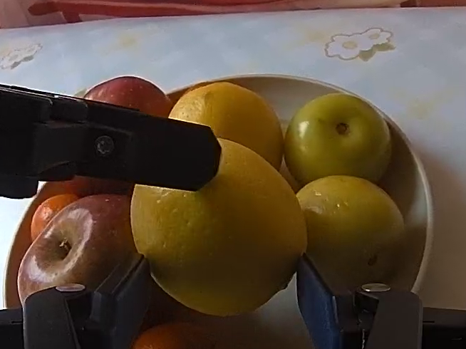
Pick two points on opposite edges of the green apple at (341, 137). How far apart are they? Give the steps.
Physical size: about 4.5 cm
Endpoints: (285, 140), (389, 135)
Size in pixels = sqrt((389 - 285)^2 + (140 - 135)^2) = 104 px
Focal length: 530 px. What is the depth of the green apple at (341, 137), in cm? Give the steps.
Distance from the camera = focal length * physical size / size in pixels = 530 * 4.5 / 104 = 22.9 cm
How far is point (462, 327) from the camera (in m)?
0.084
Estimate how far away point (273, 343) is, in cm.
20.0
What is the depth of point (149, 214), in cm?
13.8
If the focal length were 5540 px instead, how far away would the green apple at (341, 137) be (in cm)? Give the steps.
Distance from the camera = focal length * physical size / size in pixels = 5540 * 4.5 / 104 = 239.7 cm
